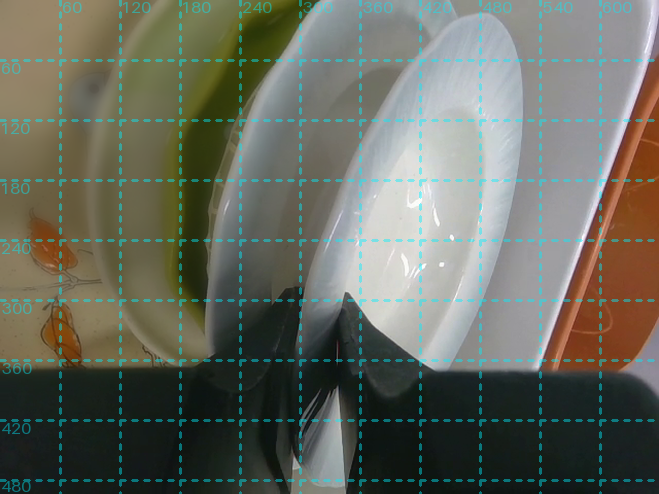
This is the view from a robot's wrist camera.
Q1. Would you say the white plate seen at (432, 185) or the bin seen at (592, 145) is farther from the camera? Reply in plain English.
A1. Of the white plate seen at (432, 185) and the bin seen at (592, 145), the one farther from the camera is the bin.

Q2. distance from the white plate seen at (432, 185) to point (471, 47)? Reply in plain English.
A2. Going straight from the white plate seen at (432, 185) to point (471, 47) covers 2.5 in.

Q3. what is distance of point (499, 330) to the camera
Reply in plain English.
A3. Looking through the camera, point (499, 330) is about 9.9 in away.

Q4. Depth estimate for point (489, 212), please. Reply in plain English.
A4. The range from the camera to point (489, 212) is 8.2 in.

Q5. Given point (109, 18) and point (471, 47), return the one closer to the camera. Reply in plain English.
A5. In the depth comparison of point (109, 18) and point (471, 47), the closer one is point (471, 47).

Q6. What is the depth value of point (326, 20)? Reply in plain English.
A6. From the lens, point (326, 20) is about 3.9 in away.

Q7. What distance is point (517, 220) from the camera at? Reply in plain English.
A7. Point (517, 220) sits 9.6 in from the camera.

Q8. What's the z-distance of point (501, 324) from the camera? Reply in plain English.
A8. Relative to the camera, point (501, 324) sits at a depth of 9.9 in.

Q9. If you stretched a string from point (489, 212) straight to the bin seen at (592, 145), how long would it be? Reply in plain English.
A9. The 3D distance between point (489, 212) and the bin seen at (592, 145) comes to 2.8 in.

